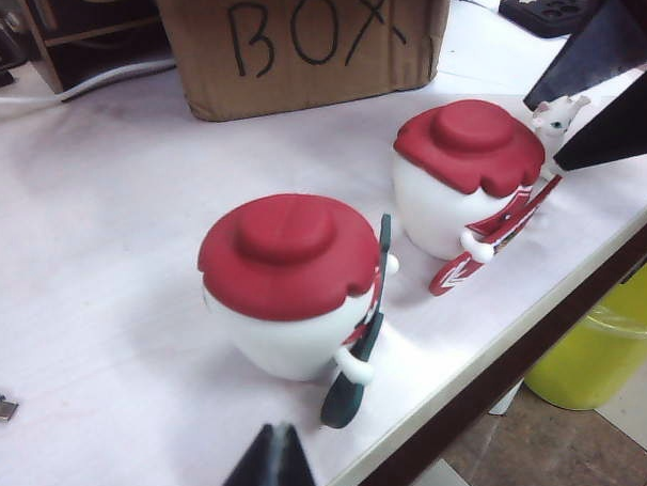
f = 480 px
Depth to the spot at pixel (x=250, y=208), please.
17.9cm
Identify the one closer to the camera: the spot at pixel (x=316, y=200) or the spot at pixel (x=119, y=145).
the spot at pixel (x=316, y=200)
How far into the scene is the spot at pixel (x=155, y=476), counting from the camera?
18.1cm
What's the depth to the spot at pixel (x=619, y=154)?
22.3cm
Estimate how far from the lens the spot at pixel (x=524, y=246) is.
25.9cm
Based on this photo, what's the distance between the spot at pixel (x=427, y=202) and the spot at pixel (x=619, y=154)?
9.3cm
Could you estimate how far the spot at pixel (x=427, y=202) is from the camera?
21.5cm
